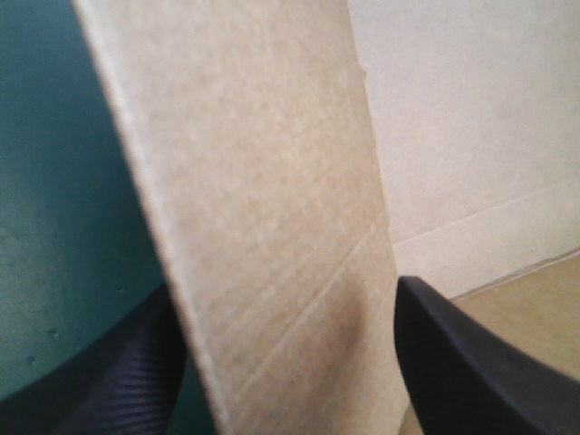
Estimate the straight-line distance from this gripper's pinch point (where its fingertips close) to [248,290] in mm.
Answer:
33

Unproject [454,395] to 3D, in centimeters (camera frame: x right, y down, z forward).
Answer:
(3.1, 3.7, 8.4)

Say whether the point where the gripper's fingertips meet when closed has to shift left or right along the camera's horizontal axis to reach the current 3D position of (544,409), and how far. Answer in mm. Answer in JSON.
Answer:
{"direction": "right", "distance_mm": 34}

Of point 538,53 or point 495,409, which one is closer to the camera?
point 495,409

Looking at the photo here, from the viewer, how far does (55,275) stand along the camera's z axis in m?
0.176

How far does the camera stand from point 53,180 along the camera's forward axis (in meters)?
0.168

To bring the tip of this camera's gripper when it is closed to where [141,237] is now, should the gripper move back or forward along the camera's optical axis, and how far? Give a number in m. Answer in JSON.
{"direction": "forward", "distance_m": 0.057}

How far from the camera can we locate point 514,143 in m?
0.202

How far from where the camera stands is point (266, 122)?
100 mm

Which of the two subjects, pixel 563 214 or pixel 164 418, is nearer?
pixel 164 418

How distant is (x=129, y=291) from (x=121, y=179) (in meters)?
0.045

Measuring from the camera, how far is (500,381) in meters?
0.071

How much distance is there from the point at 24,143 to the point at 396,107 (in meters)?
0.144

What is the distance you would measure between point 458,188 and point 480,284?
48 mm

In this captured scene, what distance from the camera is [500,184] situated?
0.668 feet

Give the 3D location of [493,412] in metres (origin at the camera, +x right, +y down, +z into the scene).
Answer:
(0.031, 0.033, 0.069)

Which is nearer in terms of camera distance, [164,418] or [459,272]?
[164,418]

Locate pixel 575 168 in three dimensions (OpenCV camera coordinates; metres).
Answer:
(0.134, -0.013, 0.211)

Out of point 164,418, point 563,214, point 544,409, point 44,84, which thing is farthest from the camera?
point 563,214

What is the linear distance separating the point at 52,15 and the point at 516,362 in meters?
0.172

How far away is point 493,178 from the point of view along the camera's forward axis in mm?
203

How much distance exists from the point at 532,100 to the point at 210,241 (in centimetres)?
17.8

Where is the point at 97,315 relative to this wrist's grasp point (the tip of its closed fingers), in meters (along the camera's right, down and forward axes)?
(-0.076, 0.016, 0.058)

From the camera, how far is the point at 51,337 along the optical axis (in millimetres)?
177

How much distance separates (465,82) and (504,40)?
0.024 meters

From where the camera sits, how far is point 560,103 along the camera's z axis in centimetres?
20.3

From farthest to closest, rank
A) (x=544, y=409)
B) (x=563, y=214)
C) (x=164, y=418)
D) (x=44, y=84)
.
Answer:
1. (x=563, y=214)
2. (x=44, y=84)
3. (x=164, y=418)
4. (x=544, y=409)
